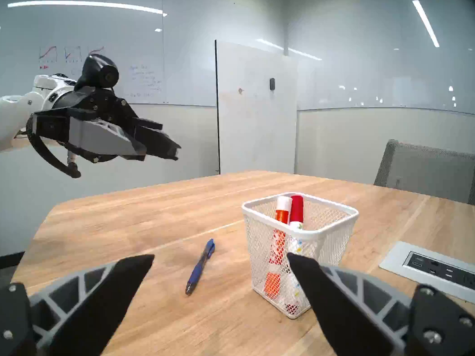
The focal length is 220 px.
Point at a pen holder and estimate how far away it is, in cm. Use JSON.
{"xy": [322, 240], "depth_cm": 17.8}
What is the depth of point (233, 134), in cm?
220.5
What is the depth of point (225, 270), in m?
0.312
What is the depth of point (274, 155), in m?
2.629
